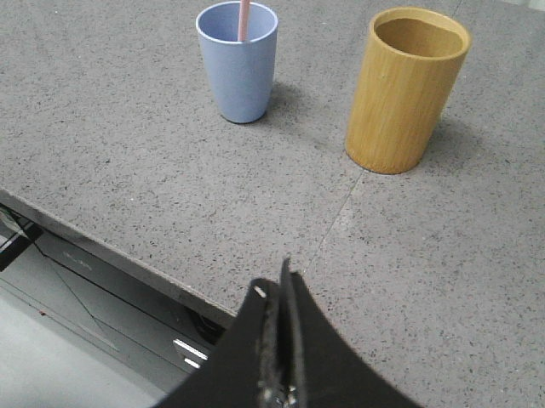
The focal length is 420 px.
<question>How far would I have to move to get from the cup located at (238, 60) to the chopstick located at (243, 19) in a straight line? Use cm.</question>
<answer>4.3 centimeters</answer>
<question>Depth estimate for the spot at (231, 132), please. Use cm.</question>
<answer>45.8 centimeters</answer>
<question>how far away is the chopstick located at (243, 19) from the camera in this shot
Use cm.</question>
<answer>35.5 centimeters</answer>
